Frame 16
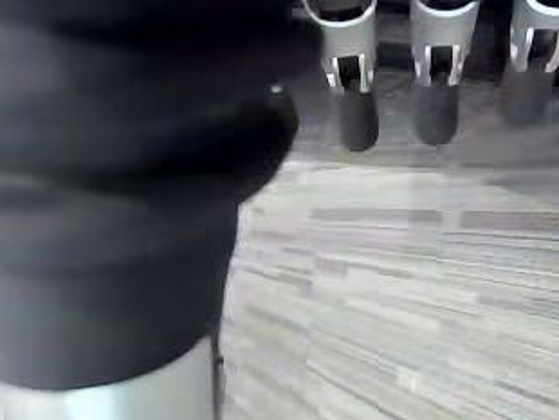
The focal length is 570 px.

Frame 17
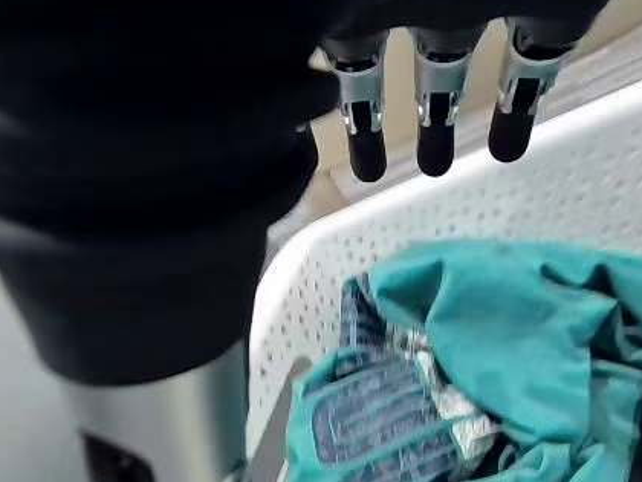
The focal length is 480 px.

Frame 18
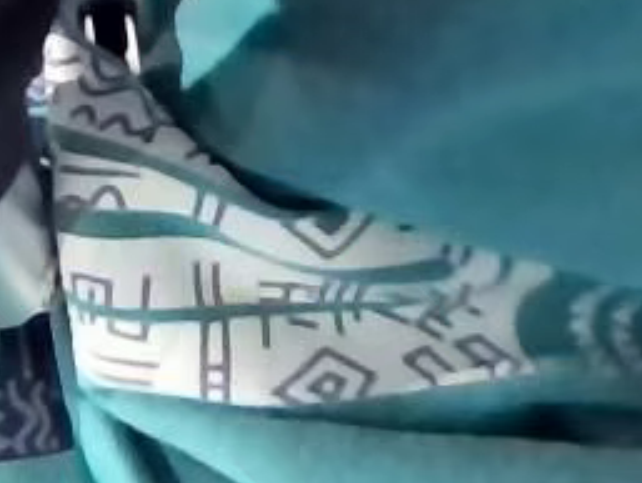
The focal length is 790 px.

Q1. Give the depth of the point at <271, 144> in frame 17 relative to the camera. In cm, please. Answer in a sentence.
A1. It's roughly 6.3 cm from the lens.

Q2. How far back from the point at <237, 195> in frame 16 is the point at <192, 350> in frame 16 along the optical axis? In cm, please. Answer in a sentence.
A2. The point at <192, 350> in frame 16 is farther by 2.8 cm.

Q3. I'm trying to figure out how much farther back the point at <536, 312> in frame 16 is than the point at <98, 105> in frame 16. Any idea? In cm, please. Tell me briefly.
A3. About 63.8 cm.

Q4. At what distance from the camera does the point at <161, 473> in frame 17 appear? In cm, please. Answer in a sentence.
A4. It's 8.4 cm away.

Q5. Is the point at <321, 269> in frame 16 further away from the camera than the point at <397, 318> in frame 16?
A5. Yes

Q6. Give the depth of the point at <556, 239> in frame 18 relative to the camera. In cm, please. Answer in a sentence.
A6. It's about 9.7 cm away.

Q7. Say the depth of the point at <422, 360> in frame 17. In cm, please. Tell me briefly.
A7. Roughly 27.0 cm from the viewpoint.

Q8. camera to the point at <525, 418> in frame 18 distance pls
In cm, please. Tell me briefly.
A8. Close to 10.3 cm.

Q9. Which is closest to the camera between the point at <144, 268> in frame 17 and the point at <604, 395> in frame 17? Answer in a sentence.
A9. The nearer one is the point at <144, 268> in frame 17.

